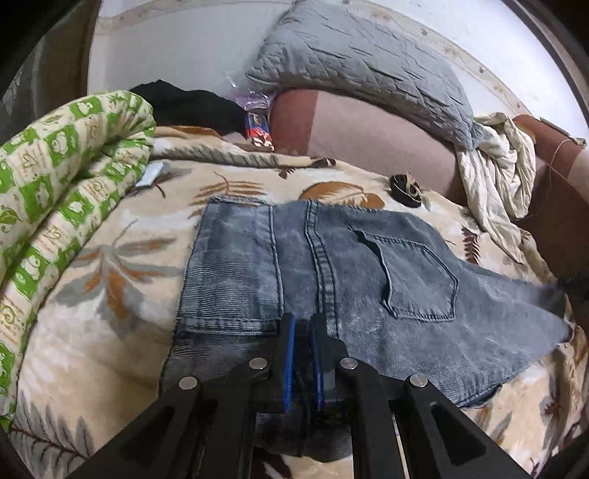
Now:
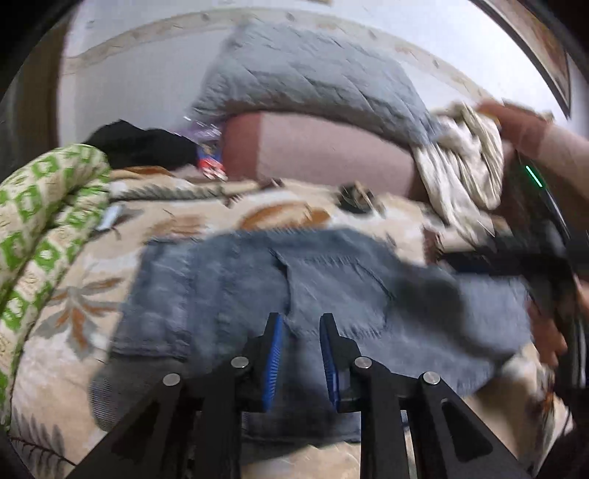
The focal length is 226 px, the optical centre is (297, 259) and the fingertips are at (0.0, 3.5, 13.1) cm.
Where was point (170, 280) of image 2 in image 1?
[249, 243]
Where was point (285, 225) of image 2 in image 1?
[345, 204]
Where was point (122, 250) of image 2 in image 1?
[167, 209]
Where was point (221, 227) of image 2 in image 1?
[280, 197]
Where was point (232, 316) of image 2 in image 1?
[338, 287]
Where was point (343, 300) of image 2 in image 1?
[419, 283]
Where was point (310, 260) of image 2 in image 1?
[385, 240]
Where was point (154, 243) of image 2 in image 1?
[216, 202]
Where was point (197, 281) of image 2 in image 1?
[281, 247]
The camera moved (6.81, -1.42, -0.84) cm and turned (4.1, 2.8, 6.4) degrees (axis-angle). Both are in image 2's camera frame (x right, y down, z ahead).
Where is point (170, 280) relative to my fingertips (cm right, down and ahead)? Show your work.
Same point in image 1: (249, 243)
Lens distortion: too large to triangulate
Depth ≈ 18.0 cm
Right of the camera ≈ -11.5 cm
Down from the camera ≈ 2.0 cm
From the fingertips = (right, down, depth) - fingertips = (-11.5, 2.0, 18.0) - (0.0, 3.5, 13.1) = (-11.5, -1.5, 4.9) cm
Between the fingers? no
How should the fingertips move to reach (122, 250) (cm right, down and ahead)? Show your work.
Same point in image 1: (167, 209)
Lens distortion: too large to triangulate
Depth ≈ 24.2 cm
Right of the camera ≈ -24.1 cm
Down from the camera ≈ -1.2 cm
From the fingertips = (right, down, depth) - fingertips = (-24.1, -1.2, 24.2) - (0.0, 3.5, 13.1) = (-24.1, -4.7, 11.1) cm
Between the fingers? no
